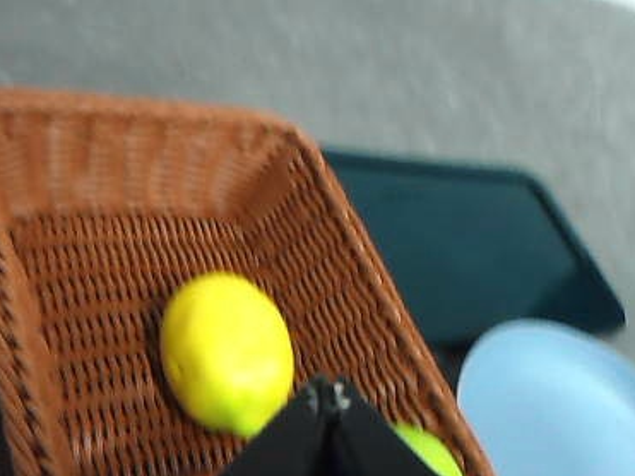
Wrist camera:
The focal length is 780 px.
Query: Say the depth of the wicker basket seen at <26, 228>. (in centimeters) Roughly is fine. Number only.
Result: 38
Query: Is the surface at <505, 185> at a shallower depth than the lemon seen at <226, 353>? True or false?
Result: False.
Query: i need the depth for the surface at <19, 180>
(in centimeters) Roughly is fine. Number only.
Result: 38
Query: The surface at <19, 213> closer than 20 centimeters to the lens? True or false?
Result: False.
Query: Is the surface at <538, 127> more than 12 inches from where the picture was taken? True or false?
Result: True.
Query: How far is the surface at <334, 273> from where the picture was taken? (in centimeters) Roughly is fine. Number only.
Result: 41
